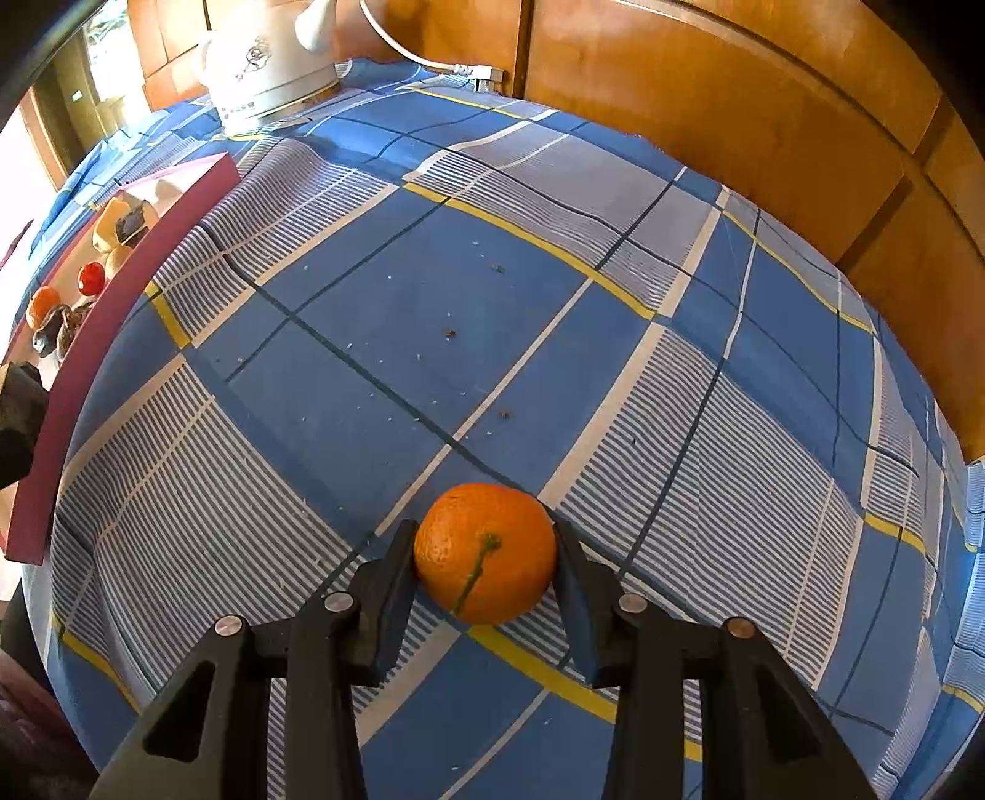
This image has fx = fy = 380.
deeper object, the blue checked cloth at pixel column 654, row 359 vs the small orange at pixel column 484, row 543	the blue checked cloth
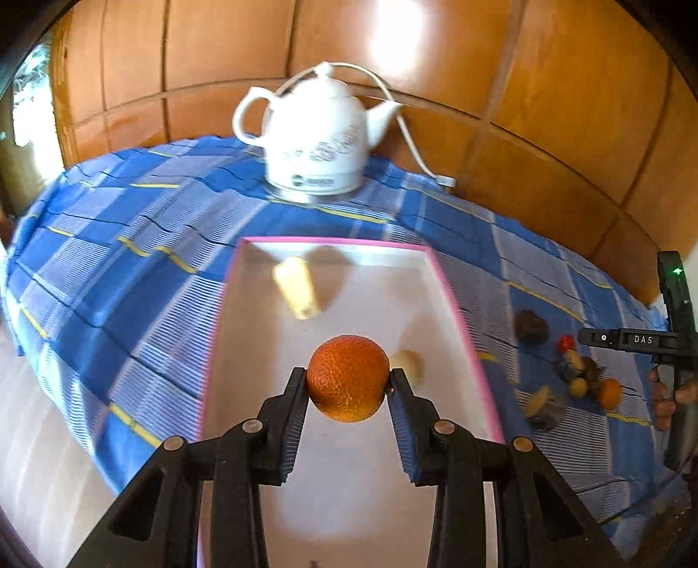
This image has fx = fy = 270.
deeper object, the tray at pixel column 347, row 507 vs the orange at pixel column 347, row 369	the tray
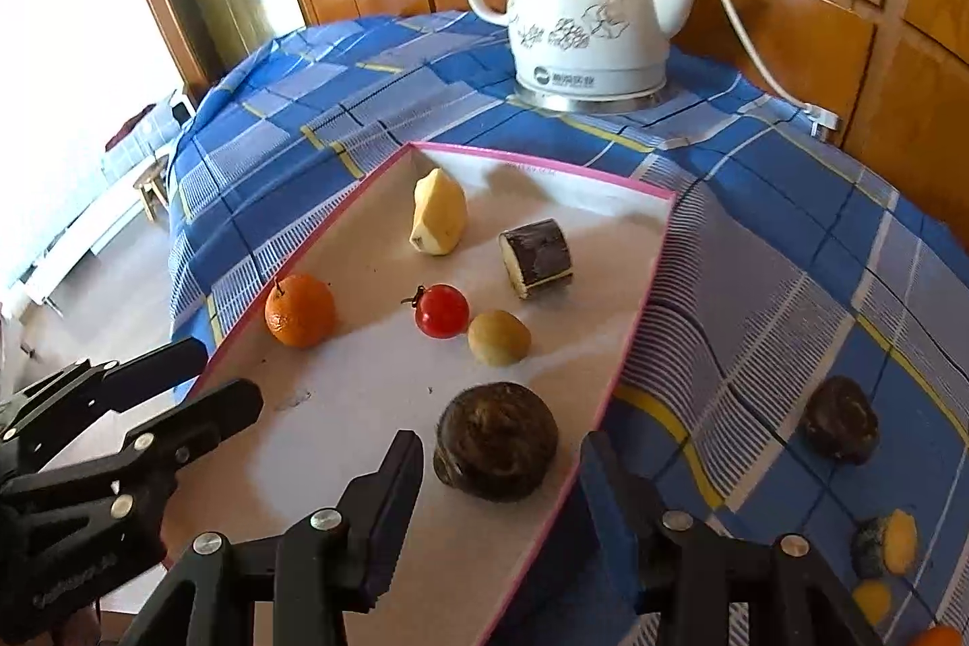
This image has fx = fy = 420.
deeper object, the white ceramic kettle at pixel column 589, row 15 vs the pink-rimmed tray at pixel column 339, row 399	the white ceramic kettle
